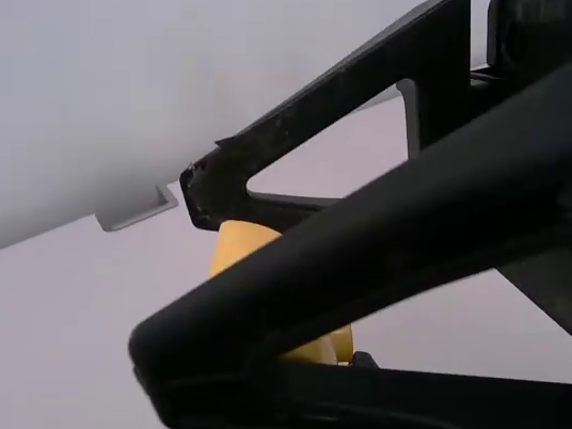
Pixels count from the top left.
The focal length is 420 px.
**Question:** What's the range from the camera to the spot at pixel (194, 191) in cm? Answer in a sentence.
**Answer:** Along the camera's viewing axis, the spot at pixel (194, 191) is 10.1 cm out.

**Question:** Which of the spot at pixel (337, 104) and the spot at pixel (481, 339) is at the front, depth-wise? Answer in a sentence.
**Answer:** Of the spot at pixel (337, 104) and the spot at pixel (481, 339), the lower depth value goes to the spot at pixel (337, 104).

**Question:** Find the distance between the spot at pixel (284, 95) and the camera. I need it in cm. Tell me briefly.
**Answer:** The depth of the spot at pixel (284, 95) is 43.0 cm.

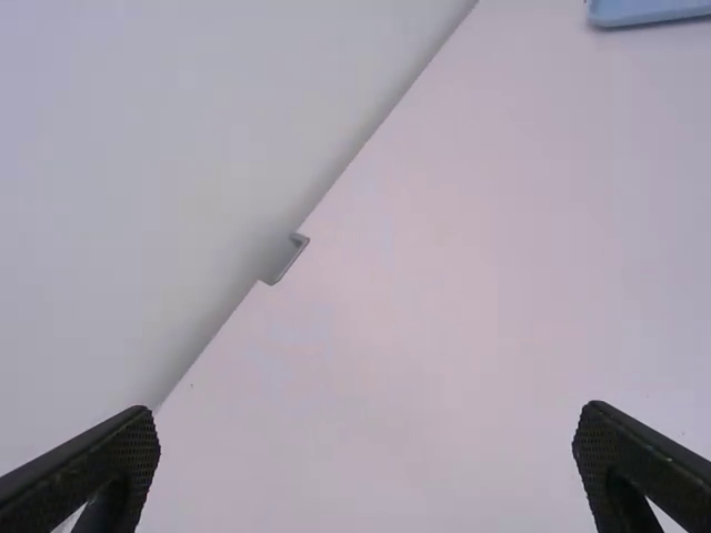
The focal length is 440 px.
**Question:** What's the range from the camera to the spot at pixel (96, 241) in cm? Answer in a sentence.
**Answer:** Along the camera's viewing axis, the spot at pixel (96, 241) is 37.7 cm out.

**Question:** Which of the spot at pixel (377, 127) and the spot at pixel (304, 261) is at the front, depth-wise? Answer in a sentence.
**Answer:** Of the spot at pixel (377, 127) and the spot at pixel (304, 261), the lower depth value goes to the spot at pixel (304, 261).

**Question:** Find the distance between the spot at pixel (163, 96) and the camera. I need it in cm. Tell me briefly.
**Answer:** The depth of the spot at pixel (163, 96) is 37.9 cm.

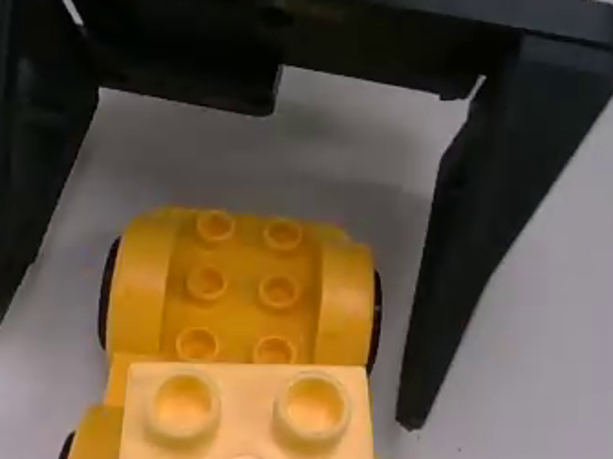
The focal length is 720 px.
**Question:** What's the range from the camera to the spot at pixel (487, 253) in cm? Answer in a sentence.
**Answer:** Along the camera's viewing axis, the spot at pixel (487, 253) is 14.1 cm out.

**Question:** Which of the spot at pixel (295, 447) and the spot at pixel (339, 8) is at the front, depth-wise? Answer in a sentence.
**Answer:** Of the spot at pixel (295, 447) and the spot at pixel (339, 8), the lower depth value goes to the spot at pixel (295, 447).

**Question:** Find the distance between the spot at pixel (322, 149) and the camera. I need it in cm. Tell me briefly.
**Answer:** The depth of the spot at pixel (322, 149) is 22.5 cm.

